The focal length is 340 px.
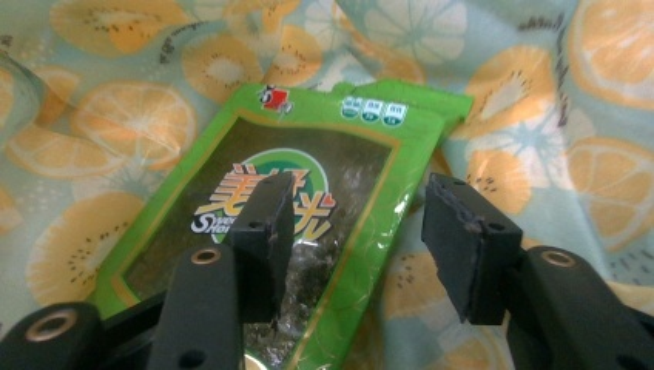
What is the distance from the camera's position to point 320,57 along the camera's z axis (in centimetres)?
20.2

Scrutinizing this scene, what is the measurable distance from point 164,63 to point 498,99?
151 mm

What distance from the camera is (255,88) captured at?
0.172 meters

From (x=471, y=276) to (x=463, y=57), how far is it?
0.100 m

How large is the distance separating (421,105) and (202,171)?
101mm

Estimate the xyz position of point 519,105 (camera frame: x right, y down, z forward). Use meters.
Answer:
(0.068, -0.028, 0.117)

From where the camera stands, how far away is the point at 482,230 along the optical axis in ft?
0.228

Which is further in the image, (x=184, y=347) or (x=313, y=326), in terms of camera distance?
(x=313, y=326)

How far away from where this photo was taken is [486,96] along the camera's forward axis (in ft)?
0.461

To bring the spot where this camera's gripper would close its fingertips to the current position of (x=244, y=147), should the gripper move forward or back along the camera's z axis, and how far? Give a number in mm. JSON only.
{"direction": "forward", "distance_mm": 41}

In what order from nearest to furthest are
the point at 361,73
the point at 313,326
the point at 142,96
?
1. the point at 313,326
2. the point at 142,96
3. the point at 361,73

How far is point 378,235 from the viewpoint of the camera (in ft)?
0.386

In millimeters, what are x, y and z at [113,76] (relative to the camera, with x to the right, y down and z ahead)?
(-93, -47, 146)

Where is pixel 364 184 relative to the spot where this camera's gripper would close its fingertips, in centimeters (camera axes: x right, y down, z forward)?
(0.6, -0.7, 1.8)

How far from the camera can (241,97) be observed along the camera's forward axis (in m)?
0.170

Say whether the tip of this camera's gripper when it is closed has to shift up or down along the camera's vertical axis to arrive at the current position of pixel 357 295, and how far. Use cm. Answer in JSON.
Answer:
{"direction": "down", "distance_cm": 2.9}

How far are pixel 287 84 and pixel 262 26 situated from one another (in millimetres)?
38

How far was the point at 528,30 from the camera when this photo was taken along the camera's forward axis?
0.394 feet

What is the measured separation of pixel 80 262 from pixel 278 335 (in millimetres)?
78

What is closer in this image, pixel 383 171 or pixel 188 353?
pixel 188 353

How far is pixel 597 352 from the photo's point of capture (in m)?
0.046

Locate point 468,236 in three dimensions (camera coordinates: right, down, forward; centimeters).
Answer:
(3.1, 1.1, 7.3)

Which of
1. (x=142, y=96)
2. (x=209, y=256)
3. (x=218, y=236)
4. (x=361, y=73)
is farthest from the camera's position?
(x=361, y=73)

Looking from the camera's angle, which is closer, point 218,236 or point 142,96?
point 218,236

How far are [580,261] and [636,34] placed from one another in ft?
0.203

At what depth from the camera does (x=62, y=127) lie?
0.132 meters

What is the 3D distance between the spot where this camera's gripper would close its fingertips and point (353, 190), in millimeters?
18
